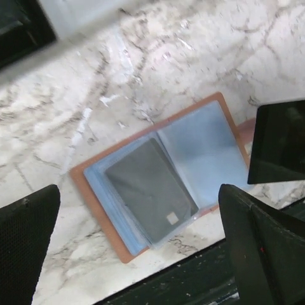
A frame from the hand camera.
Give me the direct distance from point (301, 25) to the grey credit card @ (150, 191). I need it in cm.

I get 22.8 cm.

Give me the direct distance from point (197, 111) to point (129, 94). I need it in cm.

I get 6.6 cm.

Give me the direct distance from point (139, 123) to point (68, 189). I need it in cm.

I get 8.7 cm.

